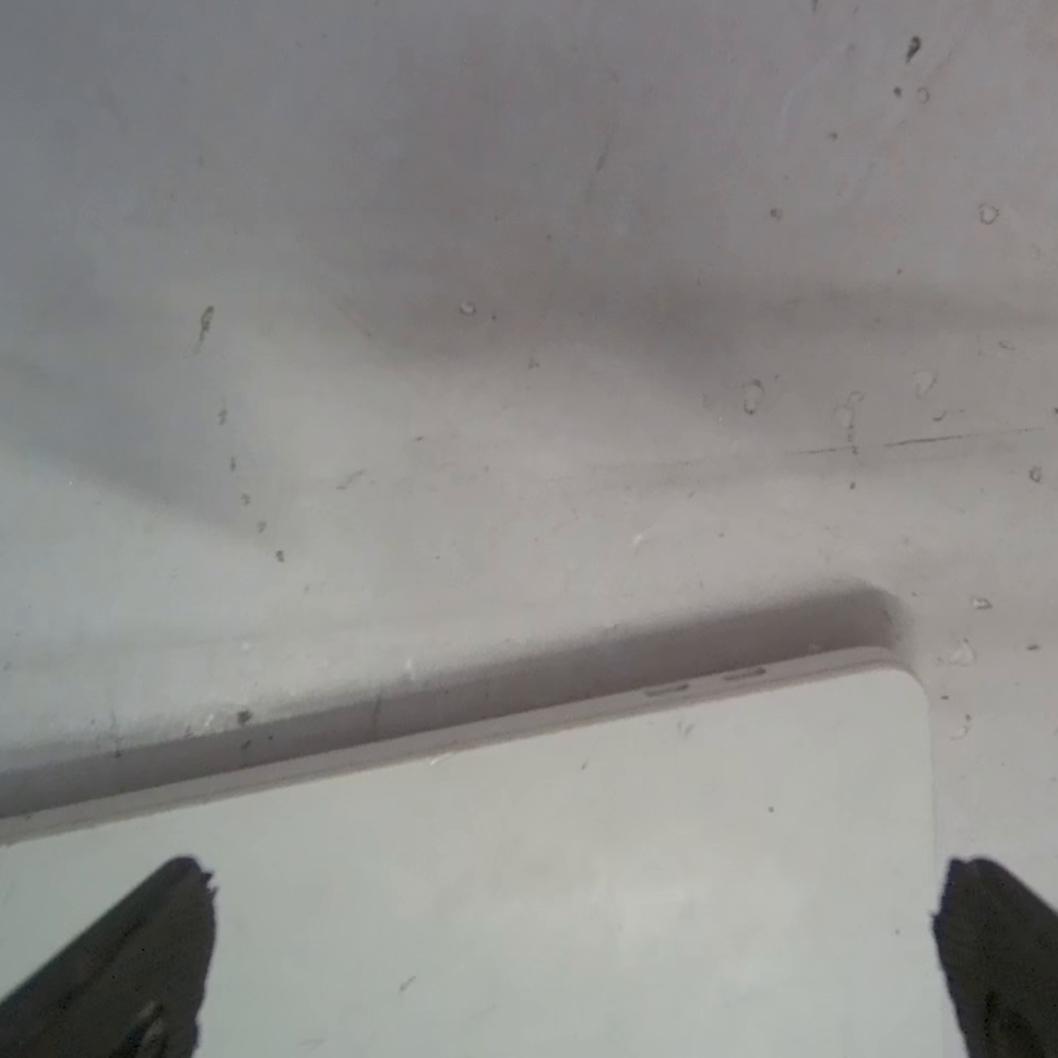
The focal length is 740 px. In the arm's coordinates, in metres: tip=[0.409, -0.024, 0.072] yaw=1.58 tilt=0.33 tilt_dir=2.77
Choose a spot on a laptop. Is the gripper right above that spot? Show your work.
Laptop: at (467, 918)
Where the gripper would land: (564, 743)
Offset right in the image ≈ -0.018 m
Offset up in the image ≈ -0.033 m
Image right, in the arm's axes = (cos(yaw), sin(yaw)) = (cos(1.58), sin(1.58)) = (-0.009, 1.000)
Image up, in the arm's axes = (-sin(yaw), cos(yaw)) = (-1.000, -0.009)
Move = offset right × image right + offset up × image up = -0.018 × (-0.009, 1.000) + (-0.033) × (-1.000, -0.009) = (0.033, -0.018) m
New position = tip + move = (0.409, -0.024) + (0.033, -0.018) = (0.442, -0.042) m
Distance to move = √(0.033² + (-0.018)²) = 0.038 m
Lined up (within 0.02 m)? 0.038 ≥ 0.02, so no
